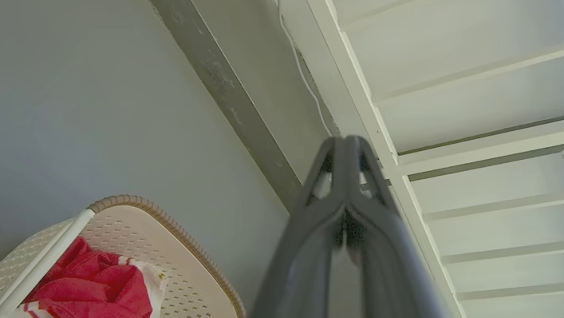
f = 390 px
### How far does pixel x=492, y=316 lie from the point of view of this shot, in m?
1.218 meters

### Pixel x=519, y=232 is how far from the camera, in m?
1.031 meters

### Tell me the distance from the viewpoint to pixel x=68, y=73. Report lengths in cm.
52.6 centimeters

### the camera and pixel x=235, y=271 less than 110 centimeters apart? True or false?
true

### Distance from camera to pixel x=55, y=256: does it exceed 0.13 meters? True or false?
true

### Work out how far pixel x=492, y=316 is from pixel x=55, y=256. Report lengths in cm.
131.8 centimeters

